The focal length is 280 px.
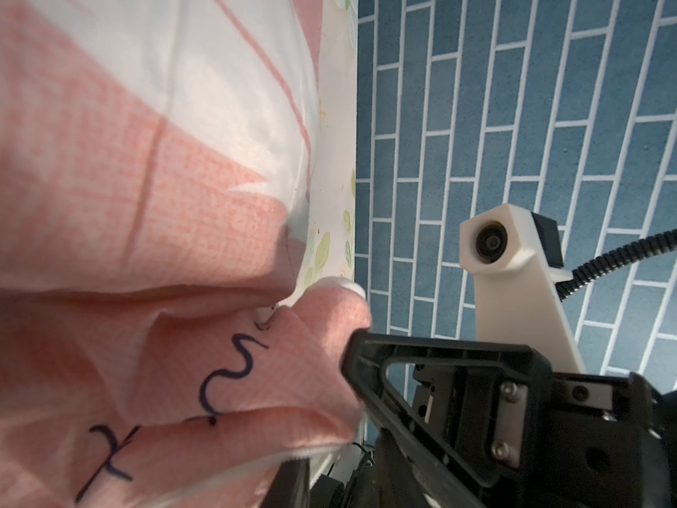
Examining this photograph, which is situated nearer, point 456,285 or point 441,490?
point 441,490

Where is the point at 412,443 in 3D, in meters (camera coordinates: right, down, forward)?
(0.025, 0.061, 0.095)

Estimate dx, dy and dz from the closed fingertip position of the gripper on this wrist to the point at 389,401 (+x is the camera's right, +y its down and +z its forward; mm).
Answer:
(15, -5, 3)

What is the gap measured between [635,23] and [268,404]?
0.51 meters

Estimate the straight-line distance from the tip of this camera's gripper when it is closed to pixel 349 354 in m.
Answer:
0.02

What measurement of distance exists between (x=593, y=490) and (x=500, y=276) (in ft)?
0.28

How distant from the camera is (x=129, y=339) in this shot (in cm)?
8.1

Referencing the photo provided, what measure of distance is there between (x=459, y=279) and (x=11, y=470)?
0.47m

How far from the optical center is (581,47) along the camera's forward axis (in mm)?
336

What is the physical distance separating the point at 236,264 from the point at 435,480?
0.324 feet

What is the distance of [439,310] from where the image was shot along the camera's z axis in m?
0.48

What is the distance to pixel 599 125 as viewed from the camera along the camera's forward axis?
344mm

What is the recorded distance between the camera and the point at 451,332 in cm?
48.0

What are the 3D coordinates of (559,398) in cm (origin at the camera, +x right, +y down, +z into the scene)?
(8.9, 5.5, 11.0)

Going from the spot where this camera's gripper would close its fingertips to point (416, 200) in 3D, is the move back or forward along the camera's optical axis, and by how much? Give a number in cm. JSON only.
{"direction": "forward", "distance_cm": 35.7}

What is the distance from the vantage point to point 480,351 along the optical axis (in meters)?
0.11

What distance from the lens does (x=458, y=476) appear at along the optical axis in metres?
0.10

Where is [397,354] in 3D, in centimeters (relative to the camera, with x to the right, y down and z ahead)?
(2.2, 3.5, 10.3)

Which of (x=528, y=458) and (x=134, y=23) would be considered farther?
(x=528, y=458)

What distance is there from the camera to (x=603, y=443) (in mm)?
90

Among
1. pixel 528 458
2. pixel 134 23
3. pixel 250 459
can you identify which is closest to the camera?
pixel 134 23

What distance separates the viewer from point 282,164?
0.09 metres

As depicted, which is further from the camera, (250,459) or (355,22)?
(355,22)

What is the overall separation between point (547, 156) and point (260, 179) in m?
0.43

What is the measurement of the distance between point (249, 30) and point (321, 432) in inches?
3.89

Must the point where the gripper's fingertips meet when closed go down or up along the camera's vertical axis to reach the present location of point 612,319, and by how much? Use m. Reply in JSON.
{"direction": "down", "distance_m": 0.032}

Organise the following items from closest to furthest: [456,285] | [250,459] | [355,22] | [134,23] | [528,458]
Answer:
[134,23] < [250,459] < [528,458] < [355,22] < [456,285]
